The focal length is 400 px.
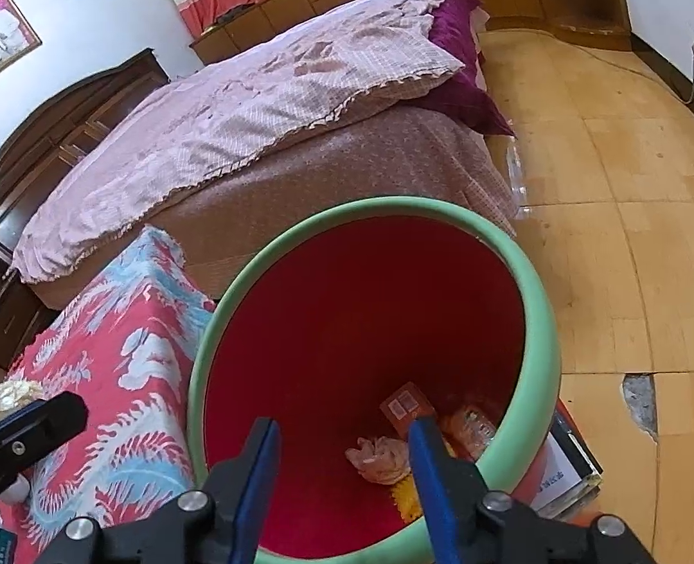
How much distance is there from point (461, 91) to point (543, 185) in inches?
22.49

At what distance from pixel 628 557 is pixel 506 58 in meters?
2.23

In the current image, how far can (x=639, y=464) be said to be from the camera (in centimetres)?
46.6

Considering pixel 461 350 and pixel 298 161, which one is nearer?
pixel 461 350

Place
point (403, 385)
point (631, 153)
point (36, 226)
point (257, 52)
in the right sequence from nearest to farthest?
point (403, 385) → point (631, 153) → point (36, 226) → point (257, 52)

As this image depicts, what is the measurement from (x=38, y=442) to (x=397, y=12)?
3.915ft

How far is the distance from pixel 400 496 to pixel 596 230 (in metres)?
0.81

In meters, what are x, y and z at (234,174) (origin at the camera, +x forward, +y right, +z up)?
(0.724, -0.216, 0.212)

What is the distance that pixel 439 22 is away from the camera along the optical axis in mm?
859

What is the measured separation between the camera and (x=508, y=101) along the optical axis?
138.7cm

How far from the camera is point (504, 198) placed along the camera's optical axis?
659 millimetres

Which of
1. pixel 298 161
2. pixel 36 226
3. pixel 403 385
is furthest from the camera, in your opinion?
pixel 36 226

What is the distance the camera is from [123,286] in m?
0.35

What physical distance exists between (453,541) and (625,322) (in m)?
0.79

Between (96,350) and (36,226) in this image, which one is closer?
(96,350)

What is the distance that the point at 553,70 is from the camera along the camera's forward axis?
1.47m

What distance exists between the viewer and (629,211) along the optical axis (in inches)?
31.89

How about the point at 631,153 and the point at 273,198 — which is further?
the point at 631,153

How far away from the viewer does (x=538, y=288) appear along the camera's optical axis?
167mm

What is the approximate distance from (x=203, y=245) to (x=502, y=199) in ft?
2.05

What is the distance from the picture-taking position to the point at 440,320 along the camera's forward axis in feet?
1.08

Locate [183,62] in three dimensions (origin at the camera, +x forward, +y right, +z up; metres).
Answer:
(2.801, -1.369, 1.923)

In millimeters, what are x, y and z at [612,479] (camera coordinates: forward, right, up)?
(474, 438, -305)
